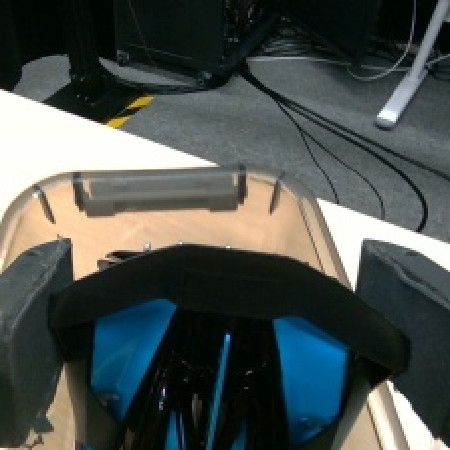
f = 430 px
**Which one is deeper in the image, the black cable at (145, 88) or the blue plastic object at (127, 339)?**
the black cable

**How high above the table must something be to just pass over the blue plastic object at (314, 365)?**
Its top is 20.4 centimetres up.

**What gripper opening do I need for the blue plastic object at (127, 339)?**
It's about 1.3 centimetres across.

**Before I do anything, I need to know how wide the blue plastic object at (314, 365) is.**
I'd put it at 1.4 centimetres.

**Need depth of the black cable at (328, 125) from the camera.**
Close to 155.6 centimetres.

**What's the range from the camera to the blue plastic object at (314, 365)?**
The blue plastic object at (314, 365) sits about 9.2 centimetres away.

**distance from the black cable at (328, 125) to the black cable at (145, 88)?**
I'd say 72.2 centimetres.

